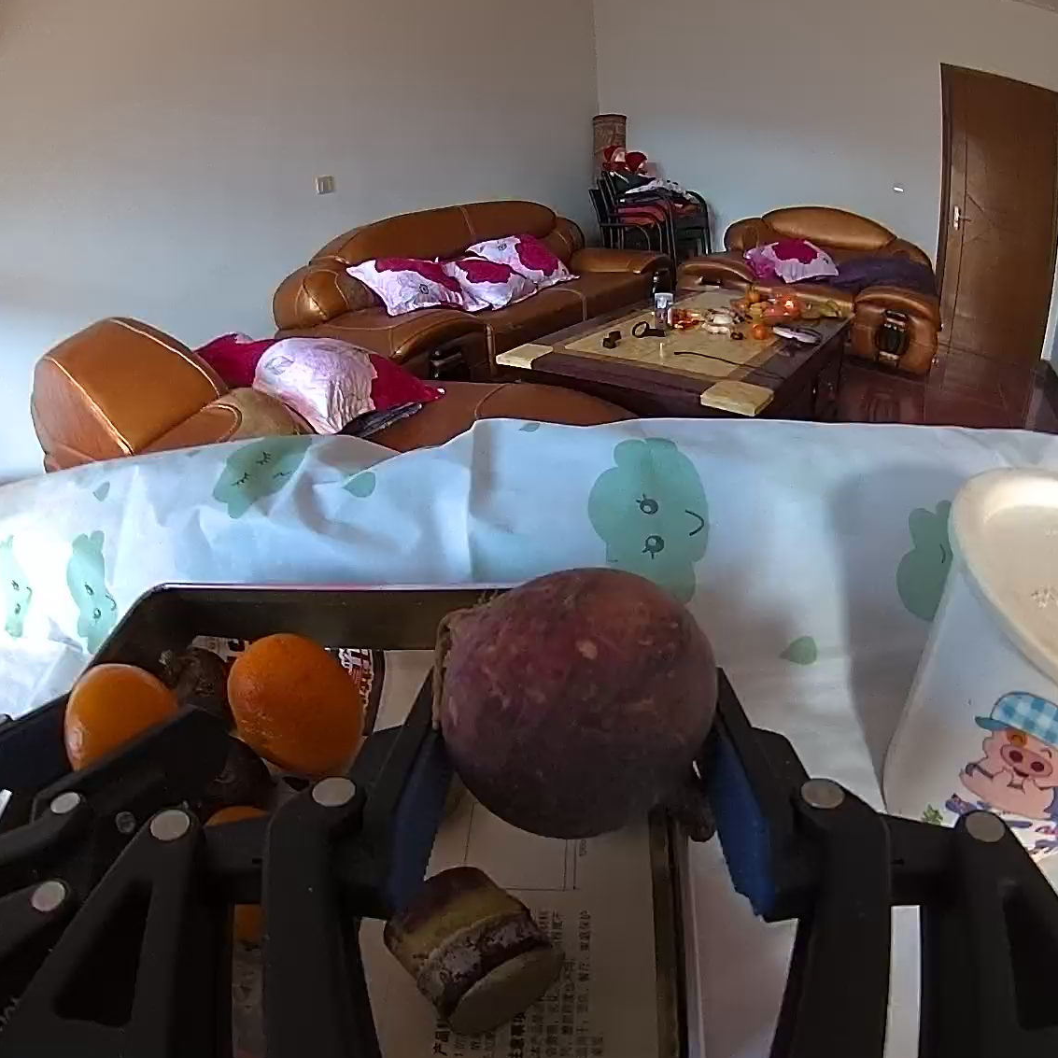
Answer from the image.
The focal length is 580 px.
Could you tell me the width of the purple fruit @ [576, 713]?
The purple fruit @ [576, 713] has a width of 4.6cm.
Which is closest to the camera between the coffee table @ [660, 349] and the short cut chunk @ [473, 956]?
Of the short cut chunk @ [473, 956] and the coffee table @ [660, 349], the one nearer the lens is the short cut chunk.
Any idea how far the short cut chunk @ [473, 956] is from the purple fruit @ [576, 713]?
The distance from the short cut chunk @ [473, 956] to the purple fruit @ [576, 713] is 6.7cm.
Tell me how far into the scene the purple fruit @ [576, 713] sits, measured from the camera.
From the viewpoint of this photo, the purple fruit @ [576, 713] is 8.0cm away.
